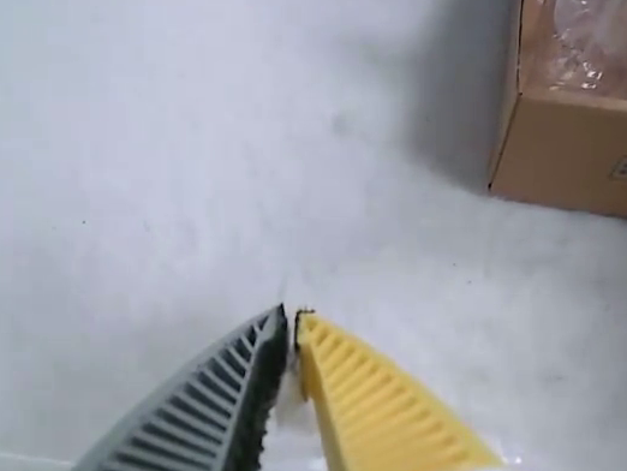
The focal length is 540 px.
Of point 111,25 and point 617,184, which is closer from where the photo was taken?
point 617,184

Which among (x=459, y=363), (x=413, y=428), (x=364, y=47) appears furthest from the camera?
(x=364, y=47)

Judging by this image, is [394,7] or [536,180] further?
[394,7]

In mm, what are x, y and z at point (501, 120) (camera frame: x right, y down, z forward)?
(70, -42, 199)

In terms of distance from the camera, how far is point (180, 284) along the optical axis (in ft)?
0.66

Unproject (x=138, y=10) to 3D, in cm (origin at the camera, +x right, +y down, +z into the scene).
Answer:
(-9.1, -11.7, 28.1)

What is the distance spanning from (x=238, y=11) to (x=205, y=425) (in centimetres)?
22.8

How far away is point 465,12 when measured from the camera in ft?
0.81

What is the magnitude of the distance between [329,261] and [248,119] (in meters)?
0.08

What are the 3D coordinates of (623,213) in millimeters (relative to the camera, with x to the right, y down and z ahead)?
(108, -8, 187)

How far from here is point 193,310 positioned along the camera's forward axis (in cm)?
19.6

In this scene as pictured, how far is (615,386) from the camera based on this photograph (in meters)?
0.16

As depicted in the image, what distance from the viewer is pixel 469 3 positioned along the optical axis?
9.86 inches

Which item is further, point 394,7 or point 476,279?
point 394,7

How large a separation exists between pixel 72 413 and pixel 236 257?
0.245 feet

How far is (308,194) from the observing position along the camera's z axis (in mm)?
213

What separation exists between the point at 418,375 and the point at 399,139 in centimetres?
9.5

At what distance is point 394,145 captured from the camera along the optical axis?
21.8 cm

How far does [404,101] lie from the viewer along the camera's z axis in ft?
0.75

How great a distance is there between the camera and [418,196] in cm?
20.5

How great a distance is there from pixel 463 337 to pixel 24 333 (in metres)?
0.16

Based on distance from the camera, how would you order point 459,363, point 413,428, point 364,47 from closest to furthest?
point 413,428
point 459,363
point 364,47

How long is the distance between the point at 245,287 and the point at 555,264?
108 millimetres
